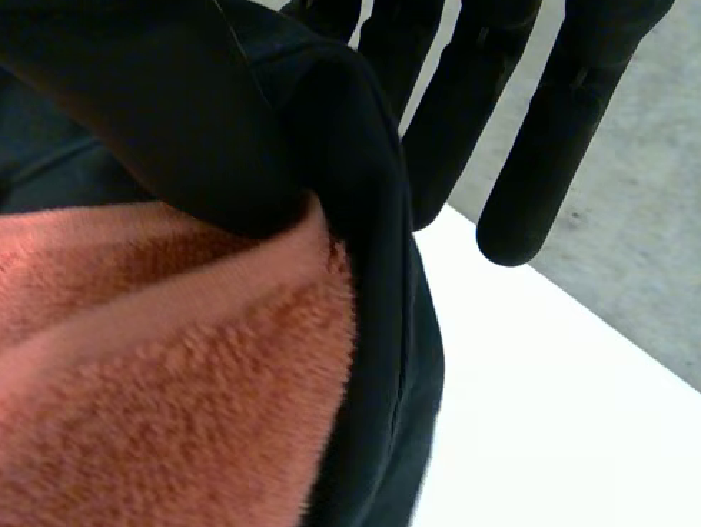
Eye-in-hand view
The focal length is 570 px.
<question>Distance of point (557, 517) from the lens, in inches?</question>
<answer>Estimated at 13.6 inches.</answer>
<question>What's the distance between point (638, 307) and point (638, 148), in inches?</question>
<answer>My estimate is 6.8 inches.</answer>
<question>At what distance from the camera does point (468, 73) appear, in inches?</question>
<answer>About 4.8 inches.</answer>
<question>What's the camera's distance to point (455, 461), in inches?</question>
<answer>About 13.5 inches from the camera.</answer>
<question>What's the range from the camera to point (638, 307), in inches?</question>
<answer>24.5 inches from the camera.</answer>
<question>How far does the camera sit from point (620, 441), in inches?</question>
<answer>I'd say 17.5 inches.</answer>
